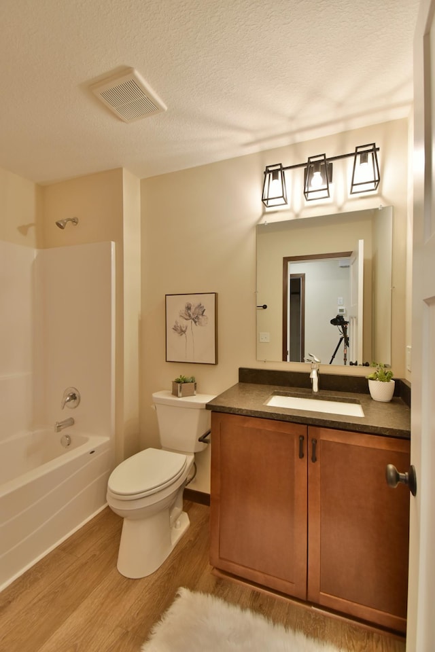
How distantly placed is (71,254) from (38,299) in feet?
1.70

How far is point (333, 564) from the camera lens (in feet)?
4.18

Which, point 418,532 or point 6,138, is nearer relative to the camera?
point 418,532

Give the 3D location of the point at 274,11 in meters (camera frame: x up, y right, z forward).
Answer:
(1.20, 0.22, 1.11)

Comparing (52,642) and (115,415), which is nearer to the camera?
(52,642)

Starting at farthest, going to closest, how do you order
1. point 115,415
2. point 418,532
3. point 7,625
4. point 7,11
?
point 115,415 → point 7,625 → point 7,11 → point 418,532

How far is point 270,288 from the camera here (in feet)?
6.37

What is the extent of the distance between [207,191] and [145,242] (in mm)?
645

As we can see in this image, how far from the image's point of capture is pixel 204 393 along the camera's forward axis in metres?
2.15

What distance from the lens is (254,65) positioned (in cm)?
133

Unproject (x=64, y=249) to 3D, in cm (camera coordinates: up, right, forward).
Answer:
(62, -124, 238)

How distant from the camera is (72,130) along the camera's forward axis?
1.78m

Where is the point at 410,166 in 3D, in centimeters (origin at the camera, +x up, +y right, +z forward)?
(88, 107, 161)

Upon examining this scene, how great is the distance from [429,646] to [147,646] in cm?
119

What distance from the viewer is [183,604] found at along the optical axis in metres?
1.37

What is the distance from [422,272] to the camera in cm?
68

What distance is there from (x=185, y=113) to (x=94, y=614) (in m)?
2.57

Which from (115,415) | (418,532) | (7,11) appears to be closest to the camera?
(418,532)

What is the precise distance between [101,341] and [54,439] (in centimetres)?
91

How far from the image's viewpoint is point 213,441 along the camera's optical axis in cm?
150

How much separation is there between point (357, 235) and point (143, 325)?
5.49 feet

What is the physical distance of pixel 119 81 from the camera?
1.39m
